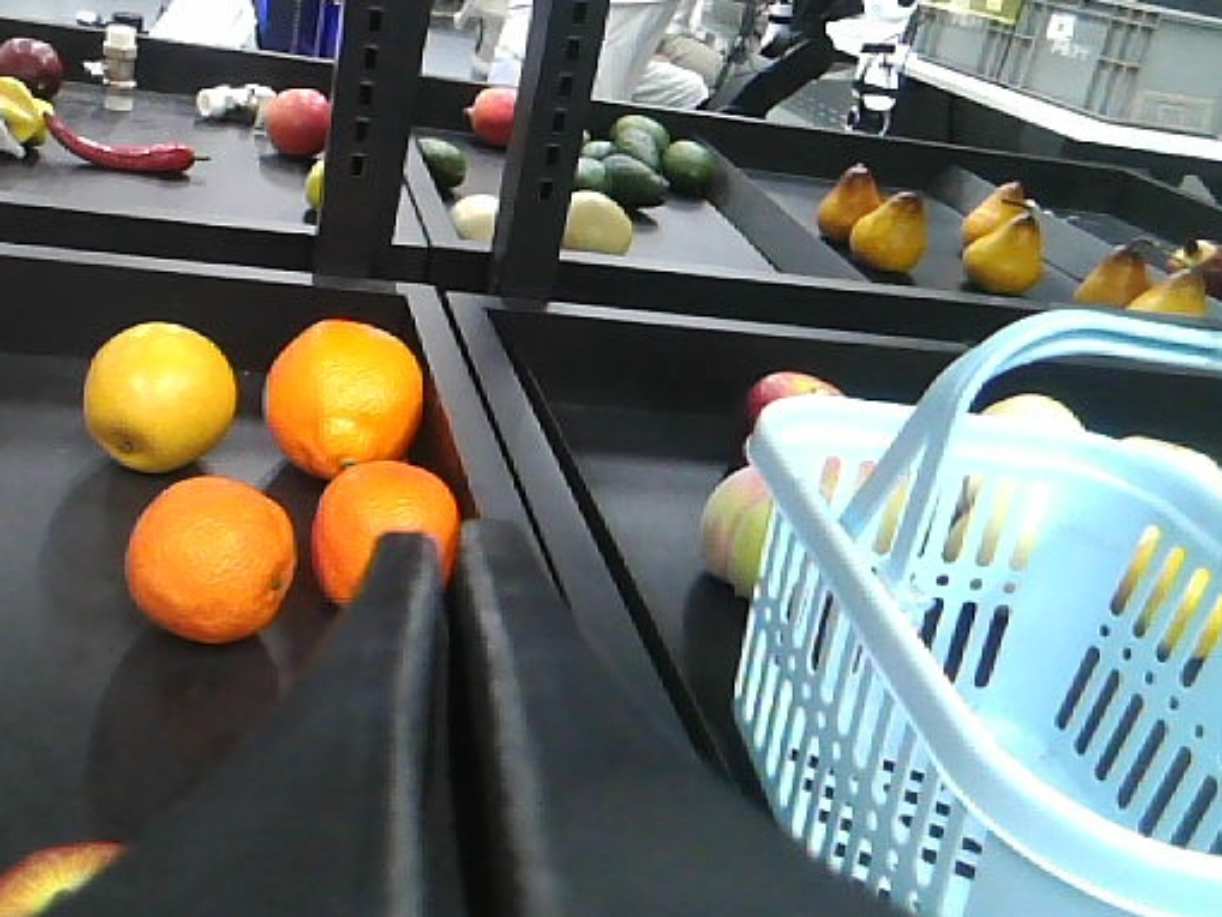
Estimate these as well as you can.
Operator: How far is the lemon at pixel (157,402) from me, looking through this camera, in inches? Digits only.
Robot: 25.4
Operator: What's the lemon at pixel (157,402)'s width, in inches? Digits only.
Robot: 3.2
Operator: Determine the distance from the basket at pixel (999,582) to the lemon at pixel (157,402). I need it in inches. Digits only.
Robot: 17.0
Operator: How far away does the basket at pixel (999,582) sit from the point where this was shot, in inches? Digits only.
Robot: 22.1
